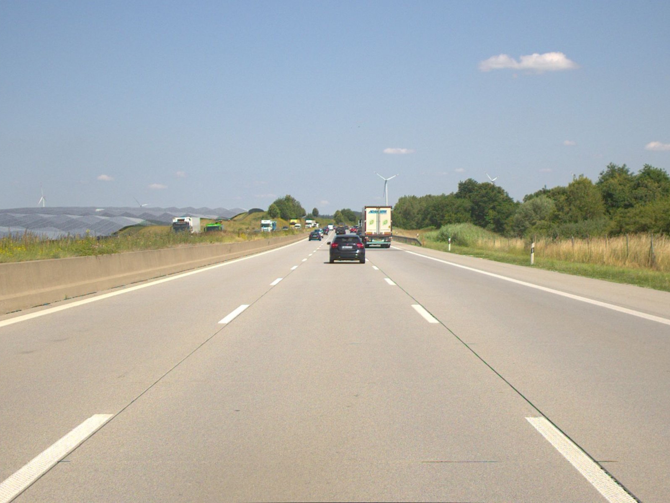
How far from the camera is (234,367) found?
16.1m

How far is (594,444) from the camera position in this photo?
10362 mm

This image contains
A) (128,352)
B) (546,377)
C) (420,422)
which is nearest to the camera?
(420,422)

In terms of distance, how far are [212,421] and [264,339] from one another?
27.8ft

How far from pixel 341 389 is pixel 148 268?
3046cm

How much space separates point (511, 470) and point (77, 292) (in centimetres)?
2388

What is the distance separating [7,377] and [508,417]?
228 inches

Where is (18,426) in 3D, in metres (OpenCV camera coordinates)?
(-2.48, 1.36, 11.26)

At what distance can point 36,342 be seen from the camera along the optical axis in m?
19.4

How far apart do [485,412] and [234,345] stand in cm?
734

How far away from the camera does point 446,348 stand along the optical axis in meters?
18.8

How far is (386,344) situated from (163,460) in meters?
9.90

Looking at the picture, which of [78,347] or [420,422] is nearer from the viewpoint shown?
[420,422]

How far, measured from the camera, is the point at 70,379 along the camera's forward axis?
14.7 meters

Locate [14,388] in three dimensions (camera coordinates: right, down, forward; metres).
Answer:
(-3.09, 1.32, 13.90)

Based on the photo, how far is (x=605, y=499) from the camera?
8.24 meters

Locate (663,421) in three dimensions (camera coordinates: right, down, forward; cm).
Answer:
(268, 137, 1170)

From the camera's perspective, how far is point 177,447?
10168 mm

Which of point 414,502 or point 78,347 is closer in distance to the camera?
point 414,502

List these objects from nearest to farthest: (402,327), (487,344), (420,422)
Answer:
(420,422) < (487,344) < (402,327)

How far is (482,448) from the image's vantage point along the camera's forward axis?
10169 mm

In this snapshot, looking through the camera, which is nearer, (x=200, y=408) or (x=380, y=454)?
(x=380, y=454)

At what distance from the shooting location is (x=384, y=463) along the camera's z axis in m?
9.48
